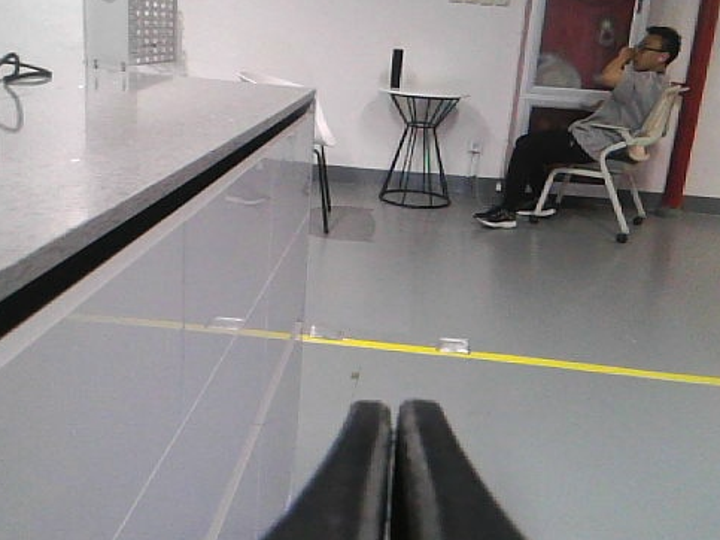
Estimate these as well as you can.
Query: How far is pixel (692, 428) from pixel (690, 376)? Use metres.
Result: about 0.39 m
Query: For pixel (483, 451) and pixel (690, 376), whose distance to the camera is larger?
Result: pixel (690, 376)
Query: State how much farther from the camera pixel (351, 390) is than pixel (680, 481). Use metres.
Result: about 0.33 m
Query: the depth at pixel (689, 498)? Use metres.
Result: about 1.83 m
